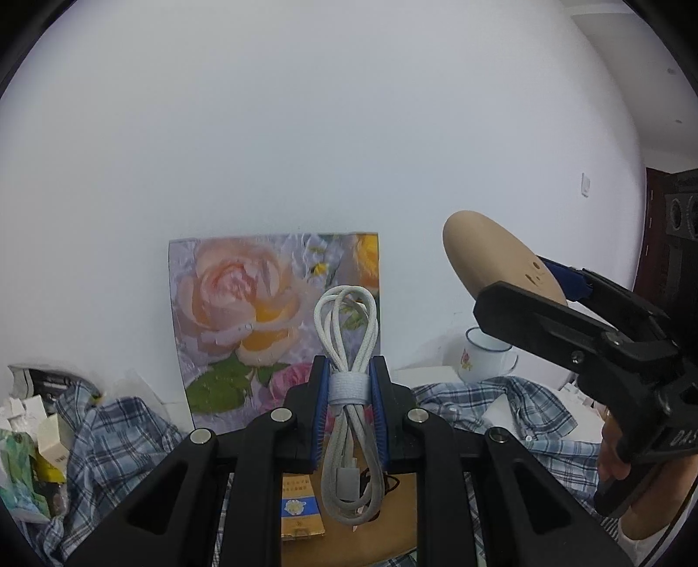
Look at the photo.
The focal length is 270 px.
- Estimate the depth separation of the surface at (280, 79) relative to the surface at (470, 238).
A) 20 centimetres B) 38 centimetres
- A)
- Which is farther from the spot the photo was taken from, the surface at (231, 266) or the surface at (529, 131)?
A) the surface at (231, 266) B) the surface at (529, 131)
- B)
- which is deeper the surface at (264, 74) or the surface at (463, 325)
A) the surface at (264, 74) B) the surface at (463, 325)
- B)
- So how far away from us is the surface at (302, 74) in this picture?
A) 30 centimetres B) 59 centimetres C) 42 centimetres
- A)
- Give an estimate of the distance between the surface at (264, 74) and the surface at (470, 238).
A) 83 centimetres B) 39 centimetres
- B)
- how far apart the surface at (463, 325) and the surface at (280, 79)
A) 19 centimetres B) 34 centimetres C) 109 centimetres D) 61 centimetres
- D)
